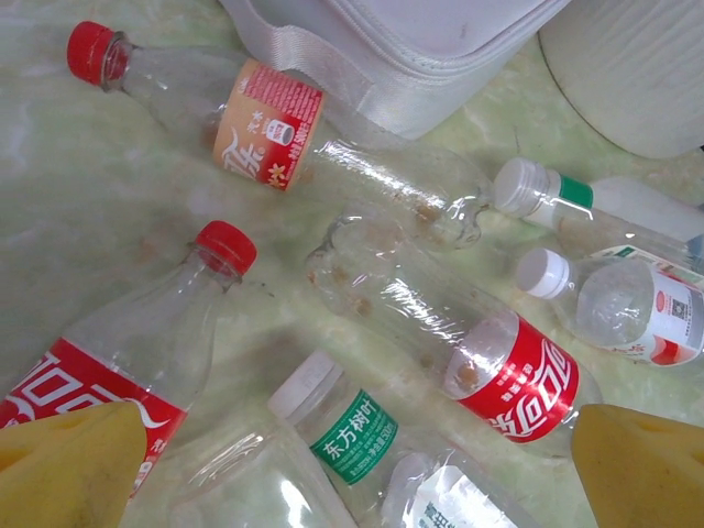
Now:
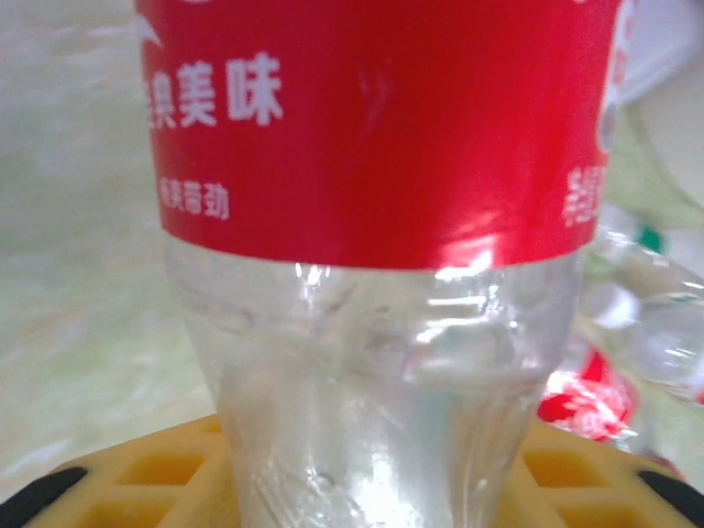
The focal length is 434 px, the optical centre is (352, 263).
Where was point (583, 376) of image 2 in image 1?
[514, 361]
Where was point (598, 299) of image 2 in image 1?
[530, 268]
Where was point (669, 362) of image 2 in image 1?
[616, 325]
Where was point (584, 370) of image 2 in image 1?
[514, 353]
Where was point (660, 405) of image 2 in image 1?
[620, 372]
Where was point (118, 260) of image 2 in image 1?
out of view
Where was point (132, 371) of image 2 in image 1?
out of view
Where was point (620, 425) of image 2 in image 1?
[566, 408]
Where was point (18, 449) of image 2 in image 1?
out of view
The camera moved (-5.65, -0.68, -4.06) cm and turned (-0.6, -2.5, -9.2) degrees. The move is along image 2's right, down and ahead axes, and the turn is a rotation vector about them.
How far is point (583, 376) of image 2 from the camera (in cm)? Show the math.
In image 1: (514, 361)
Lens distortion: small
Corrected for the turn = (514, 361) rotated by (0.6, 2.5, 9.2) degrees = (518, 384)
Shift in x = 518 - 583 = -65 px
Pixels from centre = 518 - 352 = 166 px
Depth = (focal length × move right - pixels from centre × move ahead) / shift = (434 × (-5.65) - 166 × (-4.06)) / (-65) = (-2452.1 - (-673.96)) / (-65) = -1778.14 / (-65) = 27.4 cm
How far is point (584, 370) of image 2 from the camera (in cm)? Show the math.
In image 1: (514, 353)
Lens distortion: small
Corrected for the turn = (514, 353) rotated by (0.6, 2.5, 9.2) degrees = (519, 376)
Shift in x = 519 - 584 = -65 px
Pixels from centre = 519 - 352 = 167 px
Depth = (focal length × move right - pixels from centre × move ahead) / shift = (434 × (-5.65) - 167 × (-4.06)) / (-65) = (-2452.1 - (-678.02)) / (-65) = -1774.08 / (-65) = 27.3 cm
